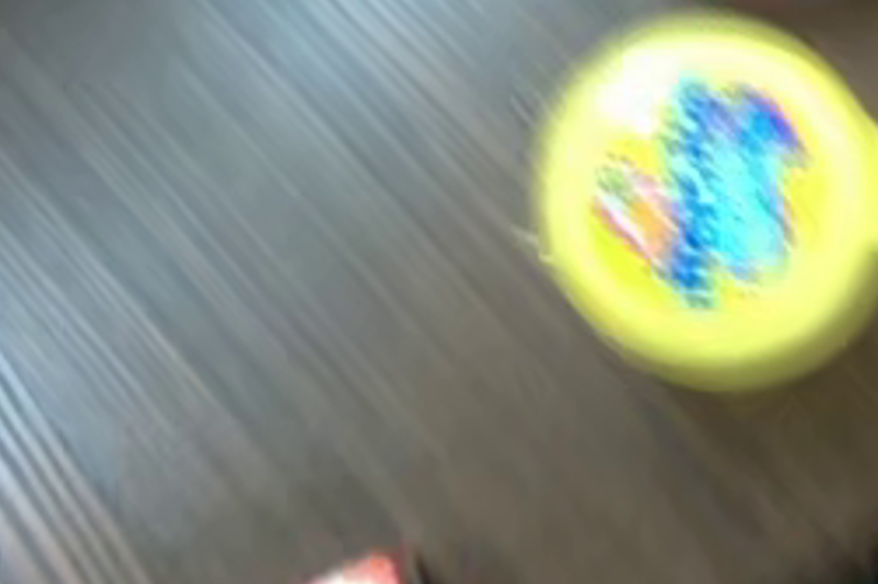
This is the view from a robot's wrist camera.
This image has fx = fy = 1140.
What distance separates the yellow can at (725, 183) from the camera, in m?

0.172m

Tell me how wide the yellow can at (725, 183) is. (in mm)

60mm

